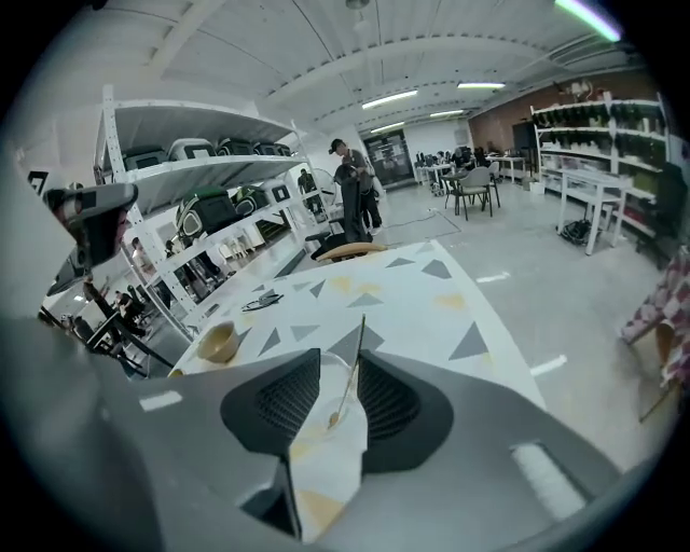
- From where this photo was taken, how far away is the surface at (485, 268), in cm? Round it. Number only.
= 119
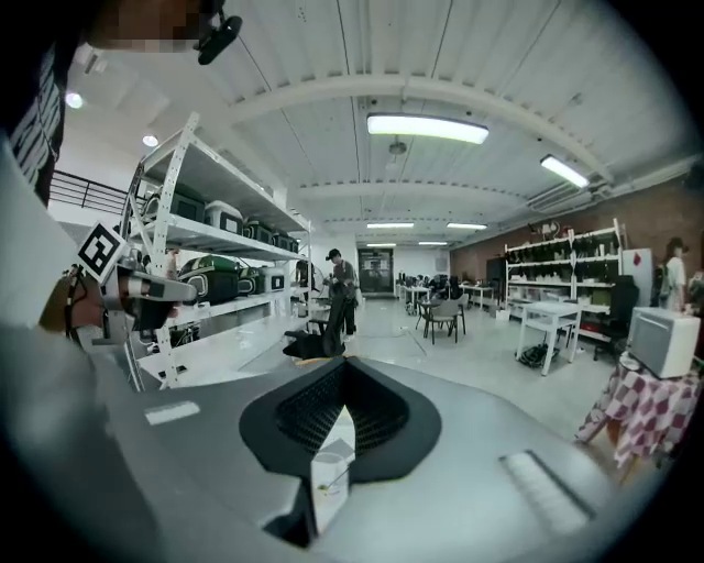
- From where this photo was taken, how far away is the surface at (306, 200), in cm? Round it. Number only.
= 335
